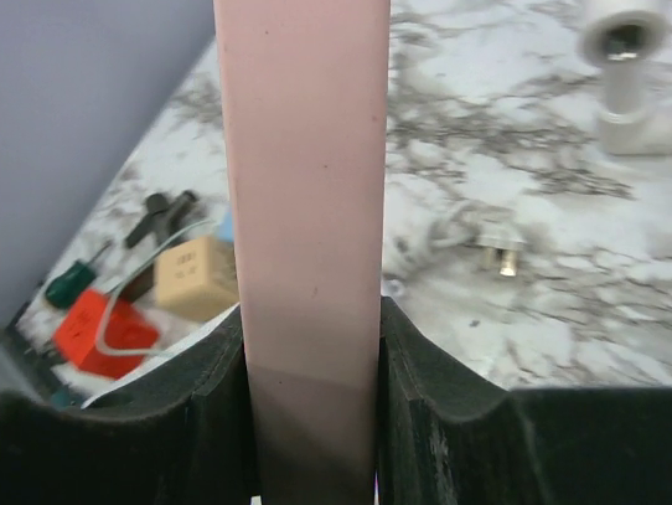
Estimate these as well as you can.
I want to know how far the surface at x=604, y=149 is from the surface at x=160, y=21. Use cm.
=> 58.2 centimeters or so.
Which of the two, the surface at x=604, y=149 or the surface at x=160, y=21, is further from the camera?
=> My answer is the surface at x=160, y=21.
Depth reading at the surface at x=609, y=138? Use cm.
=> Roughly 33.0 centimeters from the viewpoint.
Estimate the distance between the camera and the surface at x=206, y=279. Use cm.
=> The surface at x=206, y=279 sits about 40.6 centimeters away.
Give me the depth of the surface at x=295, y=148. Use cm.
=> It's 7.9 centimeters away.
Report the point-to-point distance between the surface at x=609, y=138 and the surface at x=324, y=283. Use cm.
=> Approximately 31.8 centimeters.
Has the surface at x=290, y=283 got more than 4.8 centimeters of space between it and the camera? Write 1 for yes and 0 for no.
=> 1
